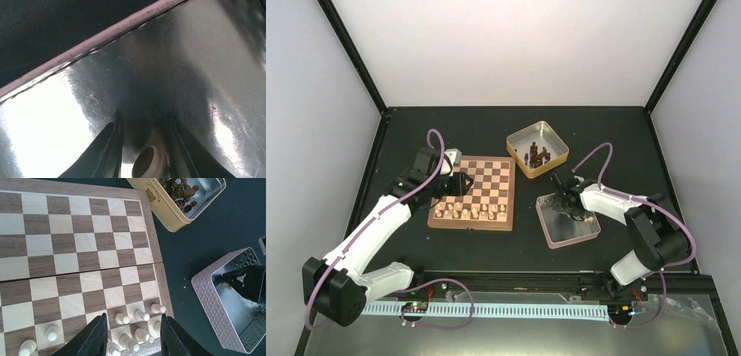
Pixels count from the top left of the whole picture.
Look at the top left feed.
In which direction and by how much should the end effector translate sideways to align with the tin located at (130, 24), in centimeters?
left by 0.7 centimeters
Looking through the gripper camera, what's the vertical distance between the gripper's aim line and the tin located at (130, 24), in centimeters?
up by 4.4 centimeters
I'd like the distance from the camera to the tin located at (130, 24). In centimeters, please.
9.4 centimeters
